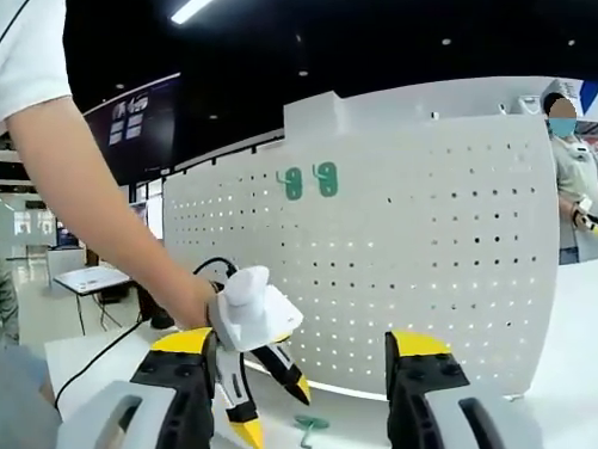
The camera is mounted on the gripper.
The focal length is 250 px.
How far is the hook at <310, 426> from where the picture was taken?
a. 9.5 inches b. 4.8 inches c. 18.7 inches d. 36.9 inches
a
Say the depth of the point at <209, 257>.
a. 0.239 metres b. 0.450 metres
b
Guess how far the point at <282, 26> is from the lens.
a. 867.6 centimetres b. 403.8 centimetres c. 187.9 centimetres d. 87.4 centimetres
c
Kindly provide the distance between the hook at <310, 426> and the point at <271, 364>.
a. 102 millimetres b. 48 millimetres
a
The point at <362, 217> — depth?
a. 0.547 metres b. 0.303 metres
b
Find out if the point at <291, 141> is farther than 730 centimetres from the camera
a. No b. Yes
a
